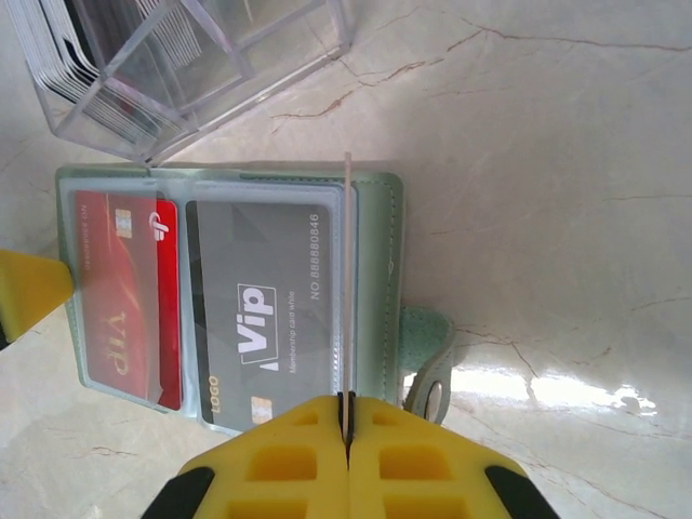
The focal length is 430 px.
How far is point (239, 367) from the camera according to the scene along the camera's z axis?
153 mm

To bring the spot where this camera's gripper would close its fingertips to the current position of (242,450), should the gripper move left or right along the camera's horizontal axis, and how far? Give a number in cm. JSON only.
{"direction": "left", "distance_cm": 1.7}

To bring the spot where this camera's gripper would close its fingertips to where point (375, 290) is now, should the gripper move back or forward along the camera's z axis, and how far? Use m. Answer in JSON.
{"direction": "forward", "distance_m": 0.037}

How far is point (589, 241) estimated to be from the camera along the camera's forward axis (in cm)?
11.0

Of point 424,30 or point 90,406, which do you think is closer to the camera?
point 424,30

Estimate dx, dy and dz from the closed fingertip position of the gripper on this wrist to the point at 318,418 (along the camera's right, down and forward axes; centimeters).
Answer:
(-0.6, -0.5, -1.3)

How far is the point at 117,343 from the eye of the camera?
18.0cm

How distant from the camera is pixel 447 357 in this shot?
123mm

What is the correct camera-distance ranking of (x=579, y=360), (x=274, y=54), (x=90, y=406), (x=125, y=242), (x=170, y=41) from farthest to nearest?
(x=90, y=406) → (x=125, y=242) → (x=274, y=54) → (x=579, y=360) → (x=170, y=41)

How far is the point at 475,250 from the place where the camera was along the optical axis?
0.401 feet

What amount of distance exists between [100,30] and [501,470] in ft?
0.40

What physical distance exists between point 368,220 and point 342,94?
4.0 centimetres

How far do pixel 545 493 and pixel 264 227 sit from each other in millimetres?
119

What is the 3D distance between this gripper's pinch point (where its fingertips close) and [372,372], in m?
0.04

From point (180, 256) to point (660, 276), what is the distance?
148 millimetres

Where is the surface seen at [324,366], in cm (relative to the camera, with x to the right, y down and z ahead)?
(-0.5, 3.4, 13.9)

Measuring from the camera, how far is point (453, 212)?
0.403 feet

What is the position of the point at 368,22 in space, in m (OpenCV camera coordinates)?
(0.008, -0.070, 0.123)

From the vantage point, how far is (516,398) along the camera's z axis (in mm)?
125

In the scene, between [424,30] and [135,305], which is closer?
[424,30]

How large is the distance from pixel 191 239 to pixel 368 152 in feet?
0.23

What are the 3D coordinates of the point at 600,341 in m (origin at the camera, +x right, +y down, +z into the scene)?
(0.070, 0.022, 0.113)

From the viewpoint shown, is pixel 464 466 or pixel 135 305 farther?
pixel 135 305

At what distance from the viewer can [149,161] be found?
0.17m

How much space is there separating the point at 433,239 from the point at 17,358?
0.782 ft

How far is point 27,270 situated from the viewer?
0.16m

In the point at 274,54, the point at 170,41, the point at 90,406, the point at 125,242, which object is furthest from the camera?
the point at 90,406
